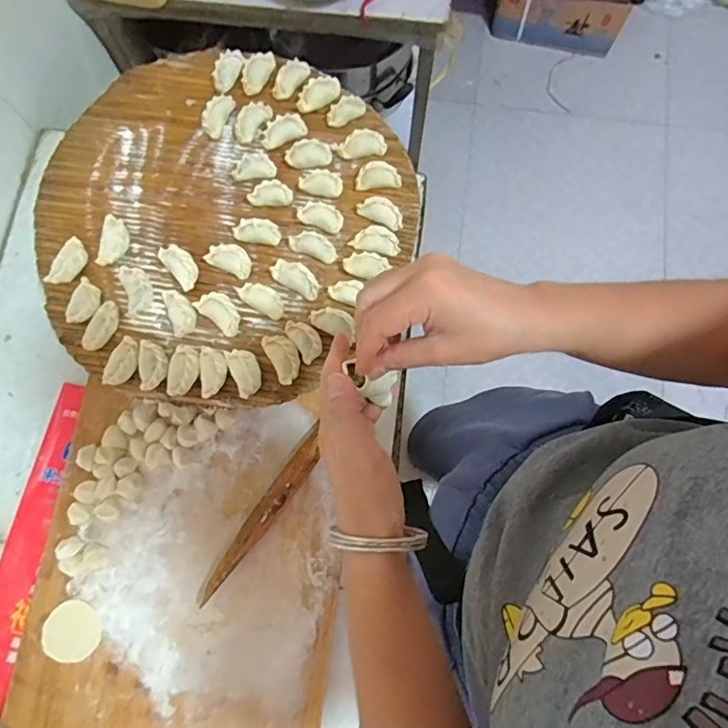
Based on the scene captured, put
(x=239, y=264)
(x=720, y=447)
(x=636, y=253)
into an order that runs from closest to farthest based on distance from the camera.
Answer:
(x=720, y=447) → (x=239, y=264) → (x=636, y=253)

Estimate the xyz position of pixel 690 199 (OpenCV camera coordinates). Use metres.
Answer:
(1.016, -0.512, 1.550)

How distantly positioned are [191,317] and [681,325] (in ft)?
1.54

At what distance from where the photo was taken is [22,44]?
73.3 centimetres

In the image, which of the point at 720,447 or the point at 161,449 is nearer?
the point at 720,447

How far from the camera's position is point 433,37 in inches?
31.32

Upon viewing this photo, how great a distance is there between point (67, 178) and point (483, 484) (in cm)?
61.4

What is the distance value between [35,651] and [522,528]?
0.60 metres

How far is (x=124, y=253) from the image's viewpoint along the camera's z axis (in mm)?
593

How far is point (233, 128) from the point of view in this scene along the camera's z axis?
2.048 feet

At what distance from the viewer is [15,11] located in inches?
28.02

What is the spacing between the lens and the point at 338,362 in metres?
0.34

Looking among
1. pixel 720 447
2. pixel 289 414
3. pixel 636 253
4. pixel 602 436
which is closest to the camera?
pixel 720 447

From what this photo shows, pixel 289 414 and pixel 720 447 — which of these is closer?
pixel 720 447

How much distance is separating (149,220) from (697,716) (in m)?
0.65

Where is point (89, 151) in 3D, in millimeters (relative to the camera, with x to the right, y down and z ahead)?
(-350, -271, 633)

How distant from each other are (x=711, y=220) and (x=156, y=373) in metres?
1.69

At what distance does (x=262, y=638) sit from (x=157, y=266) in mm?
465

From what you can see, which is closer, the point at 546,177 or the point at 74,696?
the point at 74,696

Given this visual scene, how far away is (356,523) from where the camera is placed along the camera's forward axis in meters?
0.29

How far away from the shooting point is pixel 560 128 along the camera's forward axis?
1605 mm

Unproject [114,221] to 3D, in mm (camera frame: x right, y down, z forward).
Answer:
(-299, -171, 597)

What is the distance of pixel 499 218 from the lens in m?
1.51
